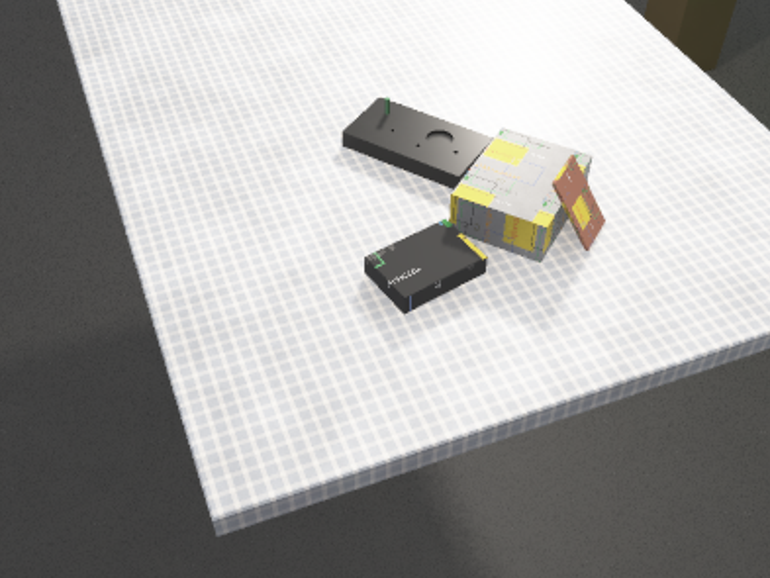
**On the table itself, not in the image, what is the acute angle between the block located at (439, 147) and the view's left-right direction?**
around 32 deg

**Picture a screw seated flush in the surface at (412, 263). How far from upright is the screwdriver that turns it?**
around 0 deg

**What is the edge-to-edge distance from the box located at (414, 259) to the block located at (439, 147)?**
around 74 millimetres

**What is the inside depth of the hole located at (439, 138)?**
around 4 millimetres

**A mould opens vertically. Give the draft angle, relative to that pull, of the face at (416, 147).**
around 90 deg

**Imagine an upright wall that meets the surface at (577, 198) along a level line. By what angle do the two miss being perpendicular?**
around 56 deg

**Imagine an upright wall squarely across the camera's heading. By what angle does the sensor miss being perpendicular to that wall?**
around 44 deg

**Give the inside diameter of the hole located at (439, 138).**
around 31 millimetres

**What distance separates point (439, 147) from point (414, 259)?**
around 188 millimetres

